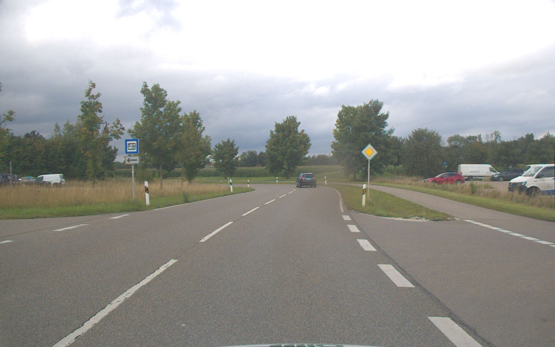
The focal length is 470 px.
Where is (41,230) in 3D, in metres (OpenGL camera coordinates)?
(-5.72, -1.36, -11.11)

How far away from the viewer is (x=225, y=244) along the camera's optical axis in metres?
9.59

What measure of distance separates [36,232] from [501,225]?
12.5 m

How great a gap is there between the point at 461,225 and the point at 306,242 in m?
6.03

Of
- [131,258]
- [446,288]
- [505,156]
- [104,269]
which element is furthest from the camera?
[505,156]

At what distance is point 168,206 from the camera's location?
19110 millimetres

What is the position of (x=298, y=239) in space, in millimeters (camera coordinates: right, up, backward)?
(378, -1476, -10507)

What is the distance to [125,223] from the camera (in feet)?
42.2

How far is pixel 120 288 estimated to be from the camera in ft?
19.3

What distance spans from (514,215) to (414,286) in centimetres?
1264

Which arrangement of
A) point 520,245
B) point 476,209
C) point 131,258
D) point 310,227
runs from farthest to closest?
point 476,209
point 310,227
point 520,245
point 131,258

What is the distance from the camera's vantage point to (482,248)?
9611 mm

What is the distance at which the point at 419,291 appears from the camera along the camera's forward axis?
6.18 meters

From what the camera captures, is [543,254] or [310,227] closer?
[543,254]

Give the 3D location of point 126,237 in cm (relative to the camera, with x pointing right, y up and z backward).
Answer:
(-338, -138, -1013)

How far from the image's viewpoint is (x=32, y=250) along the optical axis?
8.32 m

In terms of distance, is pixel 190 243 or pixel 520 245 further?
pixel 520 245

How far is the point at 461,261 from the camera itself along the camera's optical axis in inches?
326

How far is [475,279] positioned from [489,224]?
785 cm

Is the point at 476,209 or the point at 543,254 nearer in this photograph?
the point at 543,254

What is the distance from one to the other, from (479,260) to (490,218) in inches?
335

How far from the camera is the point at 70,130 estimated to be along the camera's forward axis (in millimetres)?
76946

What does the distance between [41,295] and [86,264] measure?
1686mm
